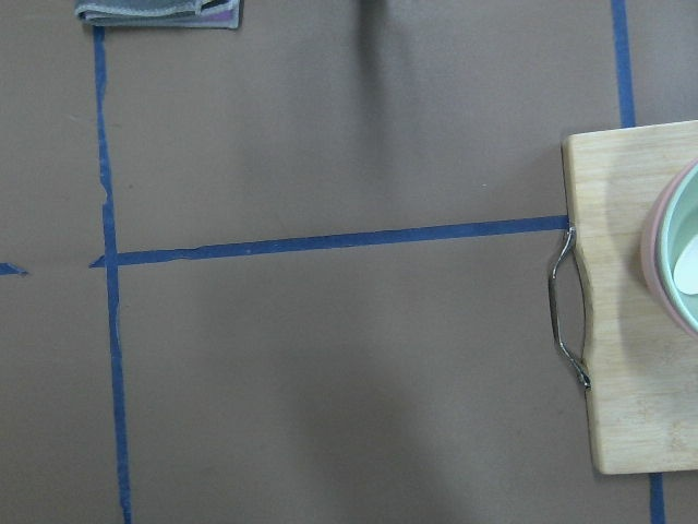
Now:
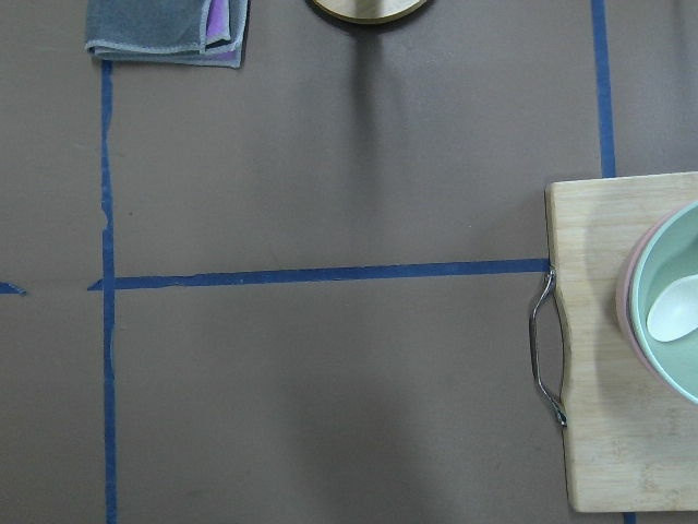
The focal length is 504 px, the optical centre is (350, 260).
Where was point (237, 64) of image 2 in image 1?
[235, 25]
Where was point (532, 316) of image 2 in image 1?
[551, 275]
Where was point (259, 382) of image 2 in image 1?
[270, 354]
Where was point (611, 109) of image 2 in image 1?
[629, 56]
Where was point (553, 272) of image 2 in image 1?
[572, 228]
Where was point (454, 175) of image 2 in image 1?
[466, 132]
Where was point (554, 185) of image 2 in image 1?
[571, 137]
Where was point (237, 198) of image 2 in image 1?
[240, 165]
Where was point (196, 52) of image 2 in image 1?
[192, 14]
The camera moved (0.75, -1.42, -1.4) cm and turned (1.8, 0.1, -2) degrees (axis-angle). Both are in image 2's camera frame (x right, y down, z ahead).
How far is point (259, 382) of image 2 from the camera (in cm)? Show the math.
In image 1: (270, 354)
Lens distortion: small
Without the rotation = (270, 354) rotated by (-1.8, -0.1, 2) degrees = (265, 368)
Disparity in y = 368 − 382 = -14 px
Pixels from centre = 368 − 260 = 108 px
Depth = (focal length × move down − pixels from centre × move ahead) ÷ disparity = (504 × (-1.42) − 108 × (-1.4)) ÷ (-14) = (-715.68 − (-151.2)) ÷ (-14) = -564.48 ÷ (-14) = 40.3 cm
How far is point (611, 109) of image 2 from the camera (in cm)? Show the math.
In image 1: (629, 56)
Lens distortion: small
Without the rotation = (629, 56) rotated by (-1.8, -0.1, 2) degrees = (631, 84)
Disparity in y = 84 − 109 = -25 px
Pixels from centre = 84 − 260 = -176 px
Depth = (focal length × move down − pixels from centre × move ahead) ÷ disparity = (504 × (-1.42) − (-176) × (-1.4)) ÷ (-25) = (-715.68 − 246.4) ÷ (-25) = -962.08 ÷ (-25) = 38.5 cm
